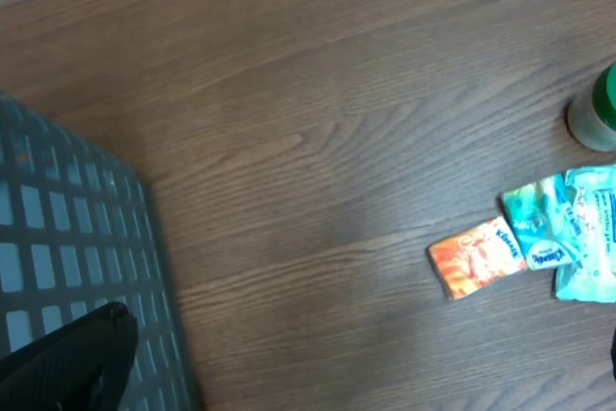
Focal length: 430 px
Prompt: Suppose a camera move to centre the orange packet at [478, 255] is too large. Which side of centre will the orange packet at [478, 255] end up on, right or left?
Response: Left

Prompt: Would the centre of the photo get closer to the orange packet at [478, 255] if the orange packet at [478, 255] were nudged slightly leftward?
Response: Yes

